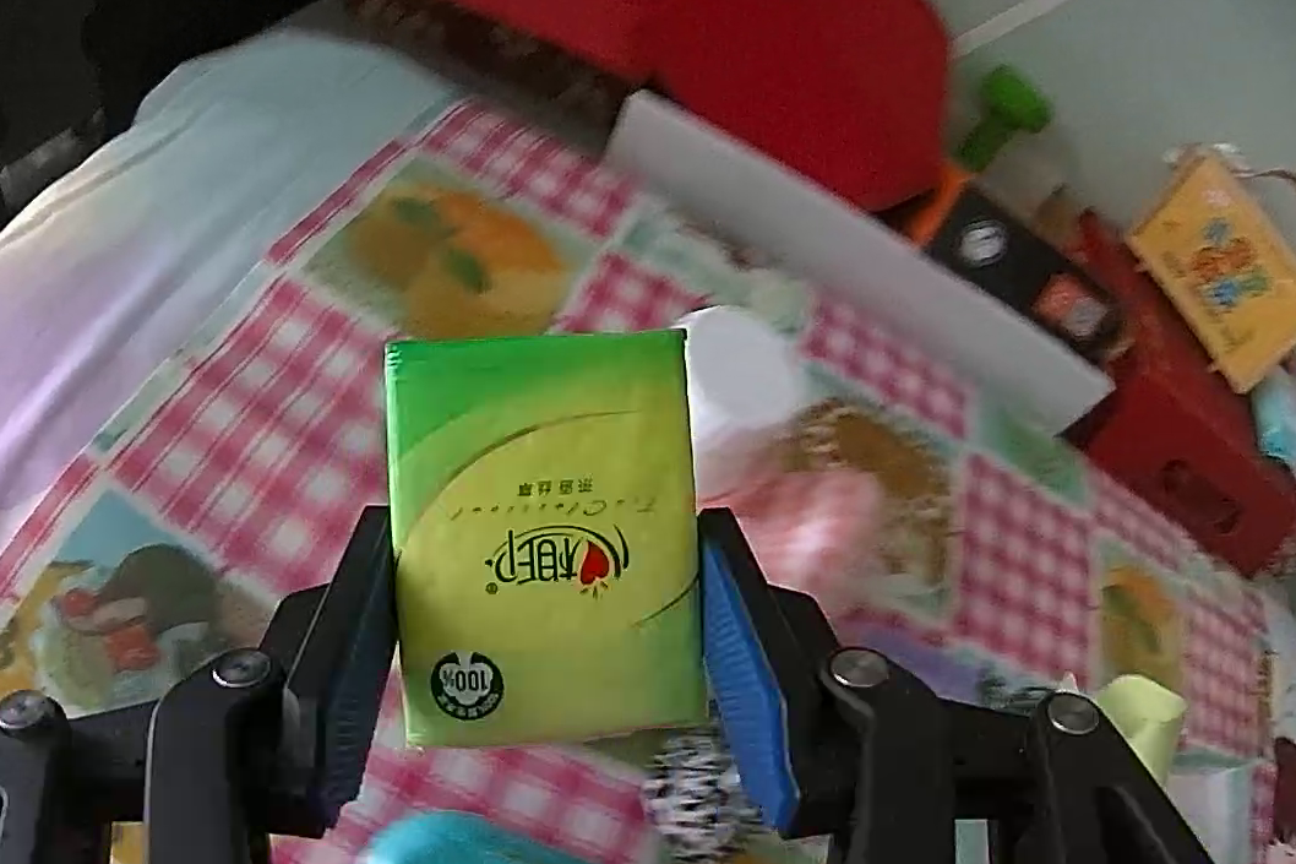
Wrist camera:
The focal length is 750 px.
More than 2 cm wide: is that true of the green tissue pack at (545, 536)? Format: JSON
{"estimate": true}
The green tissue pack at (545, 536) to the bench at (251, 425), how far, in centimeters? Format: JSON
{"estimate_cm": 21.2}
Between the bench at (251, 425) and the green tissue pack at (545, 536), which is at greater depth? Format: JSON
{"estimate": "bench"}
